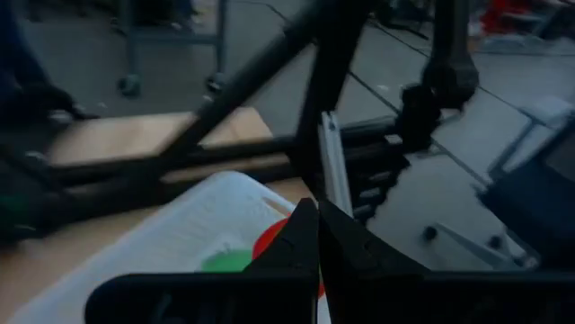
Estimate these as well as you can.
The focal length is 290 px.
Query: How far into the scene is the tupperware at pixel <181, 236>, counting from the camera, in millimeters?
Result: 253 mm
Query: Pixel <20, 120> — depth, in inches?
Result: 13.6 in
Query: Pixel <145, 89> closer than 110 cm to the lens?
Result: No
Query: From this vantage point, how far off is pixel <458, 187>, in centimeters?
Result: 177.3 cm
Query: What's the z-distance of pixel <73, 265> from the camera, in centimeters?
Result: 26.2 cm
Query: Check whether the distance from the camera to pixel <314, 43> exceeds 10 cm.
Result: Yes
